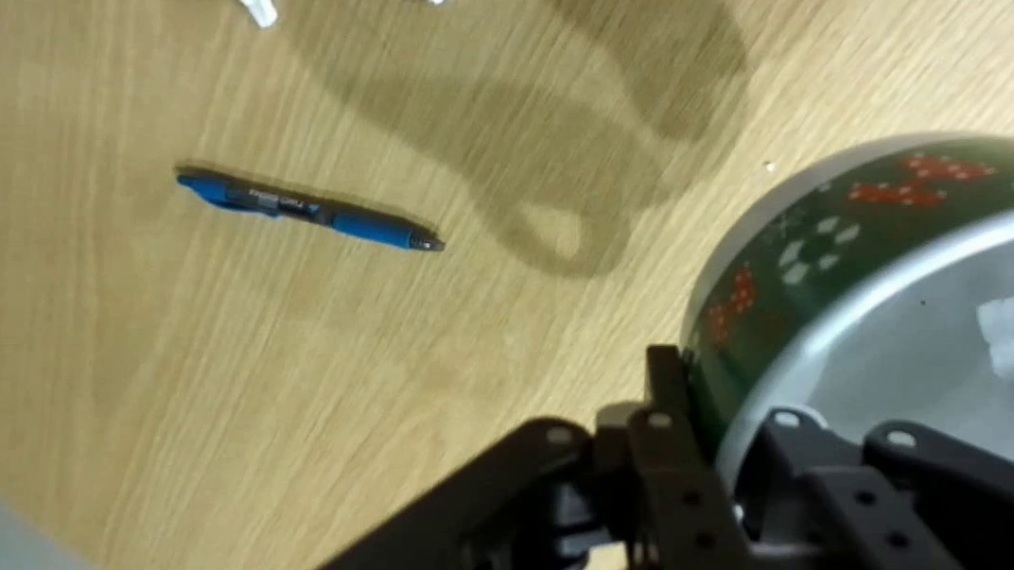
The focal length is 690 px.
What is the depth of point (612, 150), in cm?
29.1
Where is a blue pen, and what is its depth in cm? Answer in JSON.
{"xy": [308, 210], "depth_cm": 33.4}
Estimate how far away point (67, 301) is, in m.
0.41
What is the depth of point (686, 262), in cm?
30.6
